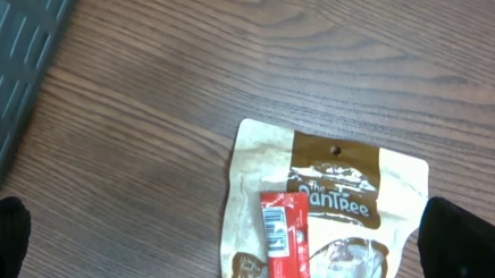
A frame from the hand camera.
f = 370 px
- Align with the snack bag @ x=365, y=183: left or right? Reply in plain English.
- The side of the gripper that the snack bag @ x=365, y=183 is on is the right.
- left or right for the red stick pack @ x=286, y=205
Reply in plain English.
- Horizontally, the red stick pack @ x=286, y=205 is offset from the gripper to the right.
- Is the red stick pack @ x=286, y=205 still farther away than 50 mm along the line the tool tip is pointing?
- Yes
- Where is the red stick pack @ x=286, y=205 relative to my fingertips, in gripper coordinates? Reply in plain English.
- The hand-frame displacement from the fingertips to the red stick pack @ x=286, y=205 is 49 mm right, 117 mm down and 127 mm forward.
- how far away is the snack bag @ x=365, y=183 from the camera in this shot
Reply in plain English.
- The distance between the lens and the snack bag @ x=365, y=183 is 277 mm.
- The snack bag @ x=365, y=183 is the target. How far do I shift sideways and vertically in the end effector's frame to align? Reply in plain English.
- The alignment correction needed for the snack bag @ x=365, y=183 in the gripper's own frame is 111 mm right and 114 mm down.
